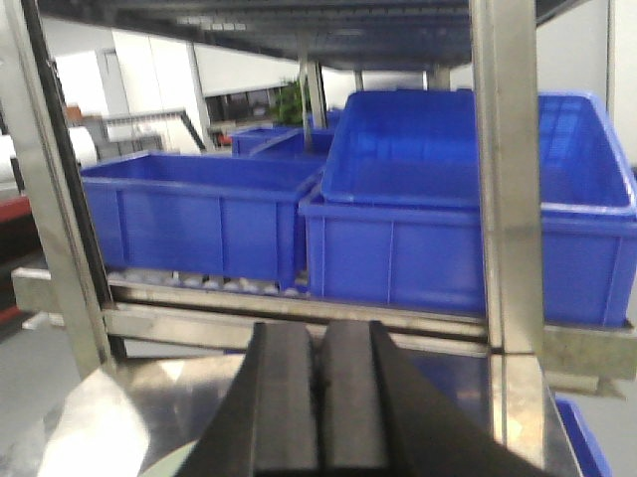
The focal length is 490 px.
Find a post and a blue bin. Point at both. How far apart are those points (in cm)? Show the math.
Post: at (505, 65), depth ≈ 54.4 cm
Blue bin: at (200, 214), depth ≈ 82.9 cm
Gap in the image plane ≈ 43.3 cm
Depth gap = 82.9 - 54.4 = 28.5 cm
Total distance = √(gap in the image plane² + depth gap²) = √(43.3² + 28.5²) = 51.8 cm
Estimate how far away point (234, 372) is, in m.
0.648
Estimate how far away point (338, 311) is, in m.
0.704
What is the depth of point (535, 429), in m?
0.496
